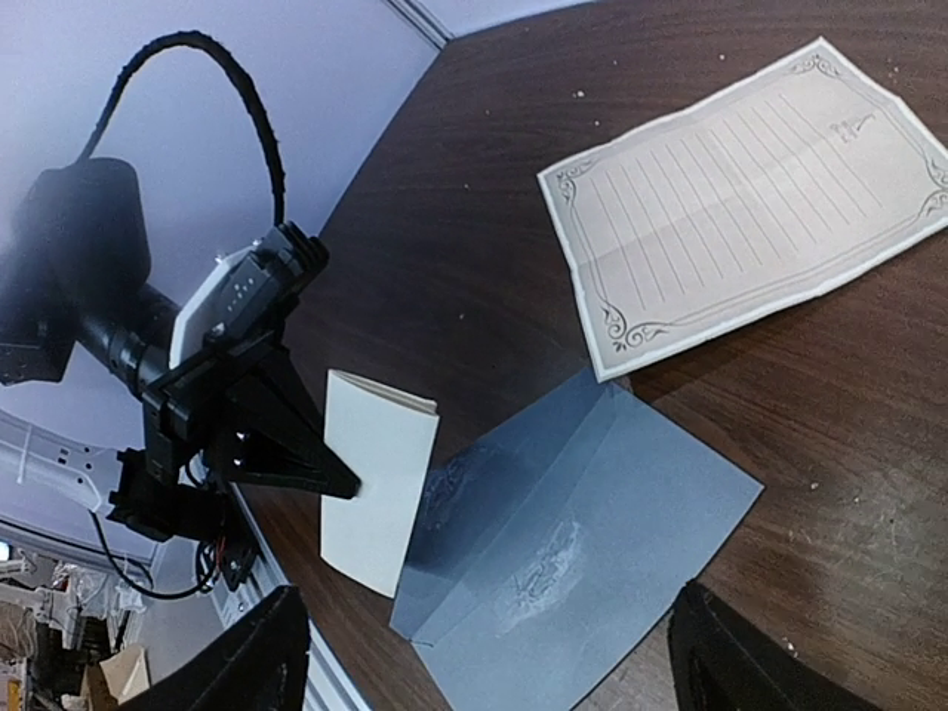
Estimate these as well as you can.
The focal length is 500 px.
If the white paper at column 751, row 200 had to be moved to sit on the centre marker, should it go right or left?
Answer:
left
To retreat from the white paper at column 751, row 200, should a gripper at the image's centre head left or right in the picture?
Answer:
left
